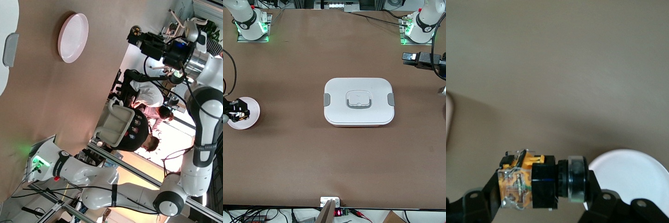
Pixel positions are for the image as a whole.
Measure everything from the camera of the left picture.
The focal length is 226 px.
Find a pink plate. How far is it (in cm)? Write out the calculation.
Location: (74, 36)
Edges: (65, 62), (79, 13)
Size in the image = √((79 − 65)² + (62 − 13)²) = 51 px
True size ≈ 18.0 cm
Distance = focal length × true size / size in the image = 226 × 18.0 / 51 = 79.8 cm
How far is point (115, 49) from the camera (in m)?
1.304
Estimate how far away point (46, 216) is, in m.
1.714
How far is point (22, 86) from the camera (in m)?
0.733
